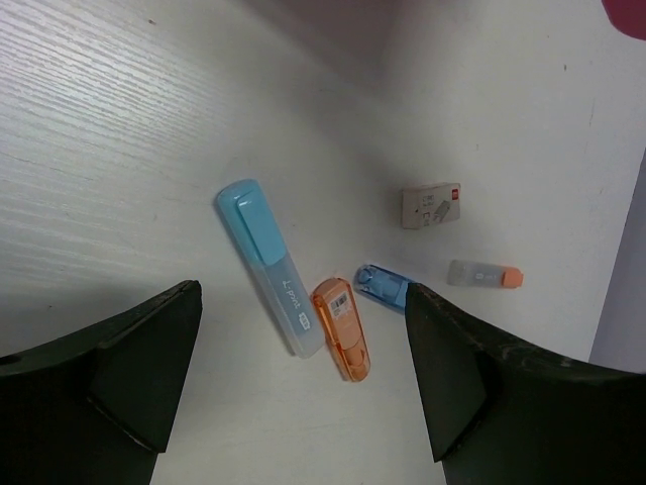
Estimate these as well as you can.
### How far in front of the tool tip does the light blue highlighter near <271, 268> sit along the gripper's axis, ignoring sideways offset? (Unit: millimetres) Just the number.
47

### whats the distance gripper tips -> the white eraser near <431, 205>
(Unit: millimetres) Just the number.
180

### If I wanted my jaws lined up with the light blue highlighter near <271, 268>, how far would I slide sideways? (Unit: millimetres)
19 to the left

